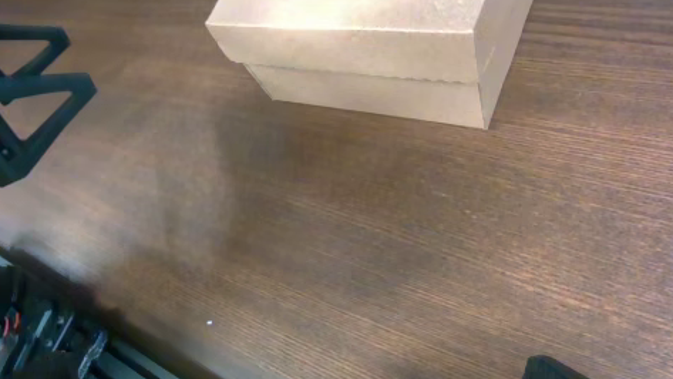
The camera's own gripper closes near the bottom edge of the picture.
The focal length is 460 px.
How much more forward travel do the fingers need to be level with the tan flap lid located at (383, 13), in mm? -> 220 mm
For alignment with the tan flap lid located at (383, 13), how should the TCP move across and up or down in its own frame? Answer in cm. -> right by 4.6 cm / up by 6.1 cm
